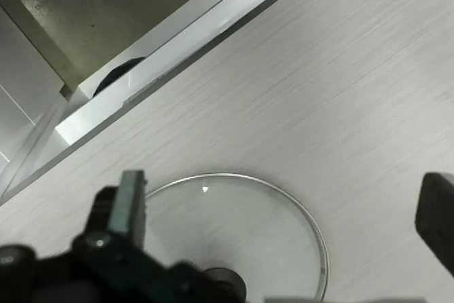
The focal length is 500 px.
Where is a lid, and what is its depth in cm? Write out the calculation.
Pixel: (225, 222)
Edge pixels: (224, 268), (264, 182)
Size in the image = sqrt((264 - 224)^2 + (268 - 182)^2) = 95 px
Physical size ≈ 10.6 cm
Distance = focal length * physical size / size in the image = 500 * 10.6 / 95 = 55.8 cm
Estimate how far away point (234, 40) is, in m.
0.475
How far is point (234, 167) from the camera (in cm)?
51.2
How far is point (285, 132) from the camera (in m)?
0.505
